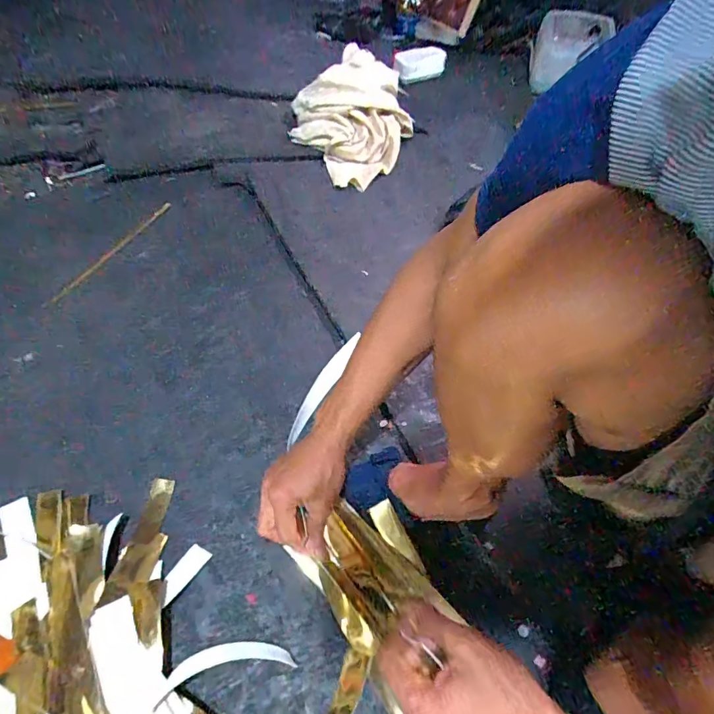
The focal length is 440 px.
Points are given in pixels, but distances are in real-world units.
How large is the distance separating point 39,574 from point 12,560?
0.05 m

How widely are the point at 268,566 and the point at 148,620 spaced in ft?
0.42

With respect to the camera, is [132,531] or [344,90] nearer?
[132,531]

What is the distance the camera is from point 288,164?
0.86 m

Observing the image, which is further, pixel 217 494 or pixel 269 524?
pixel 217 494

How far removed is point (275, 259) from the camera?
72.3 cm

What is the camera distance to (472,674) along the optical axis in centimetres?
29.7

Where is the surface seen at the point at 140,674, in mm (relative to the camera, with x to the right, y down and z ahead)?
(-200, 293, 407)

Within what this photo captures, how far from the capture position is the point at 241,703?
1.412 feet

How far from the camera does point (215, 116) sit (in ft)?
2.80

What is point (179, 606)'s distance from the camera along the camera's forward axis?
0.47m

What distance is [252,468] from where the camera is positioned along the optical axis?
0.58 m

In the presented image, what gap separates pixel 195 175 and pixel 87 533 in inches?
24.95

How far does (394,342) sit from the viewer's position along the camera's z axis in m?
0.45

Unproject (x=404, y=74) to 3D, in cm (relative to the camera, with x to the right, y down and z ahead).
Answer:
(10.9, -64.4, 100.4)

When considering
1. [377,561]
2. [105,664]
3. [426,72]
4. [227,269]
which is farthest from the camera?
[426,72]

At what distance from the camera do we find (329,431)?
47.0 centimetres

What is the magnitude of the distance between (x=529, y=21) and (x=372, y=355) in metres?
1.16

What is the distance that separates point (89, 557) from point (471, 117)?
1197 mm

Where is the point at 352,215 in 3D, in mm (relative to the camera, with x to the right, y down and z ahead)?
(-8, -280, 871)

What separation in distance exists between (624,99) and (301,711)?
54.6 centimetres

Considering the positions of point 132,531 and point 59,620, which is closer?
point 59,620

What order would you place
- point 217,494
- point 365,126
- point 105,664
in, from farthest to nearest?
point 365,126
point 217,494
point 105,664
